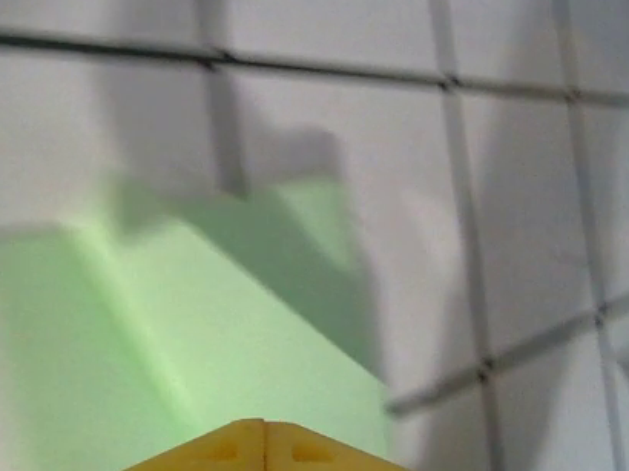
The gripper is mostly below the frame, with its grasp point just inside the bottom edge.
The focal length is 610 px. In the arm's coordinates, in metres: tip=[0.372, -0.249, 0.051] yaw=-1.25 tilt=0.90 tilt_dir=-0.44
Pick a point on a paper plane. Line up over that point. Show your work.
Paper plane: pixel (226, 338)
Going straight down, the gripper lands at: (128, 419)
Gap right in the image: about 0.024 m
Gap up in the image: about 0.016 m
Image right, in the arm's axes = (cos(yaw), sin(yaw)) = (cos(-1.25), sin(-1.25)) = (0.315, -0.949)
Image up, in the arm's axes = (-sin(yaw), cos(yaw)) = (0.949, 0.315)
Move = gap right * image right + gap up * image up = 0.024 * (0.315, -0.949) + 0.016 * (0.949, 0.315) = (0.023, -0.018) m
Goal = tip + move = (0.372, -0.249) + (0.023, -0.018) = (0.395, -0.267) m
Length of the move = sqrt(0.023^2 + (-0.018)^2) = 0.029 m
Lined up to begin with (within 0.02 m)? 0.029 >= 0.02, so no
